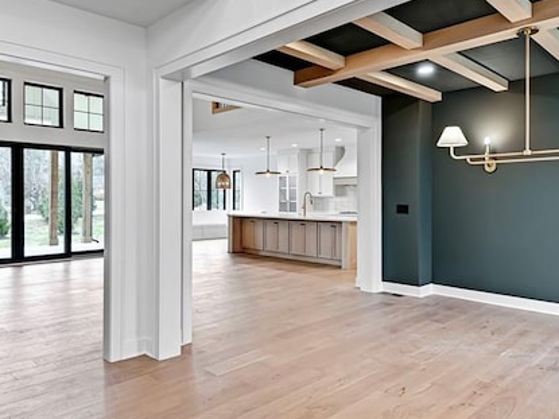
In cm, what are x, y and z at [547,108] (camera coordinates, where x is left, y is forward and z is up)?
(-302, 503, 114)

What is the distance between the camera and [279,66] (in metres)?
4.81

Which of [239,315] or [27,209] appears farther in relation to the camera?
[27,209]

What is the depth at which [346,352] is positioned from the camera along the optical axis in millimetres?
3889

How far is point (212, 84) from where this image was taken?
422 centimetres

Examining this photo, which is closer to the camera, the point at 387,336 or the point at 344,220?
the point at 387,336

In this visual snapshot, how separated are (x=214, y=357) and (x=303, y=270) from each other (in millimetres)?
4410

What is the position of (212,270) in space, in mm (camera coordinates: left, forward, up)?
(1163, 8234, -1050)

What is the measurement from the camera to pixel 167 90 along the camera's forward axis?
3.80m

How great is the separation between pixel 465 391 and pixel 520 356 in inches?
37.5

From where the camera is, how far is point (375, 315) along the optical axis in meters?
5.02

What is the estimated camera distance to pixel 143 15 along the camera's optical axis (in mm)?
3647

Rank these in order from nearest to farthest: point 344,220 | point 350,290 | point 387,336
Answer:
point 387,336 → point 350,290 → point 344,220

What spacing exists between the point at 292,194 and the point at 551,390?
1040cm

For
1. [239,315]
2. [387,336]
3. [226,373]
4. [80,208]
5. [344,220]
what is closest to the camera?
[226,373]

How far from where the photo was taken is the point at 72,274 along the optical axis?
306 inches

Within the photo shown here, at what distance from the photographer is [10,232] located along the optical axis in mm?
8770

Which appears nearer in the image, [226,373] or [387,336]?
[226,373]

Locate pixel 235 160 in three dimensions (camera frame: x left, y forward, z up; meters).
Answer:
(1.43, 15.18, 1.60)

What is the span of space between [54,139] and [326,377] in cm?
776

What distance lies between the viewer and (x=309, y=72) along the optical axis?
483 cm

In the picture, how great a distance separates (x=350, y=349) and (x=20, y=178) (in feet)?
24.5

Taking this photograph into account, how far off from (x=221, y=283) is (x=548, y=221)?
174 inches
